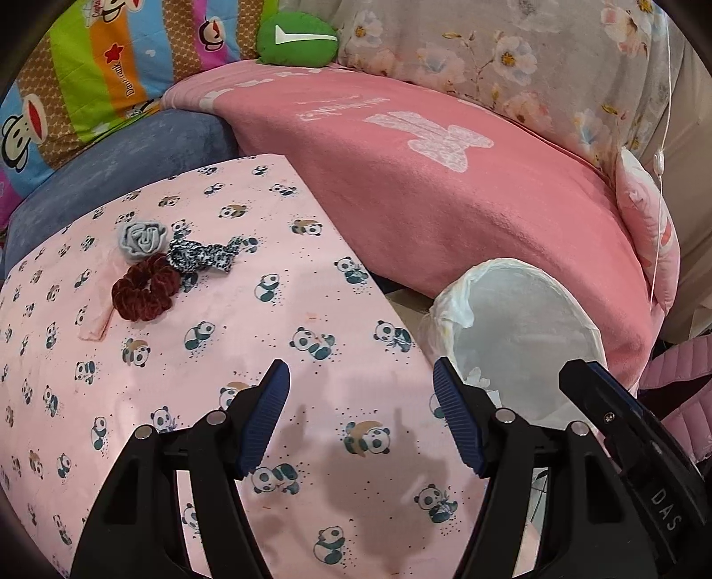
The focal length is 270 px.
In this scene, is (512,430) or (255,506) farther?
(255,506)

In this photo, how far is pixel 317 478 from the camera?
0.160m

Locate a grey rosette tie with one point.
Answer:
(141,240)

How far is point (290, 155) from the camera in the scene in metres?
0.476

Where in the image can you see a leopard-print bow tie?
(203, 257)

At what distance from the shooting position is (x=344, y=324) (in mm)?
237

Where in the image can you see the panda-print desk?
(311, 285)

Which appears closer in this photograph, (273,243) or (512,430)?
(512,430)

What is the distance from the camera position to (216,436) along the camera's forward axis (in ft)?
0.211

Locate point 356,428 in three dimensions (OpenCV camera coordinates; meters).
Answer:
(-0.004, 0.101, 0.187)

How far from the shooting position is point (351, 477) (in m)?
0.164

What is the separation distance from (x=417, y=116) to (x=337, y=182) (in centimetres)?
26.1

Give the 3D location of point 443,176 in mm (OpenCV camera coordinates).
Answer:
(118, -168, 362)

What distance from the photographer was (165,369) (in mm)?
181

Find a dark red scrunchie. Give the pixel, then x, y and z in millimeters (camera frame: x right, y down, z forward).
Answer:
(146, 293), at (-194, 2, 190)

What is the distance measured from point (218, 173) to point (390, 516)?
18.45 inches

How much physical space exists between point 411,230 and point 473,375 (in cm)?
27.7

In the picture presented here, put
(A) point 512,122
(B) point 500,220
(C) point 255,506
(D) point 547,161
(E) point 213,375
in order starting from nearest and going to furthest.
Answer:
(C) point 255,506
(E) point 213,375
(B) point 500,220
(D) point 547,161
(A) point 512,122

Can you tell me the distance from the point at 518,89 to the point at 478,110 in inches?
7.21

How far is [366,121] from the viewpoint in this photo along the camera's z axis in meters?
0.427

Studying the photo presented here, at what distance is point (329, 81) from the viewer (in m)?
0.637
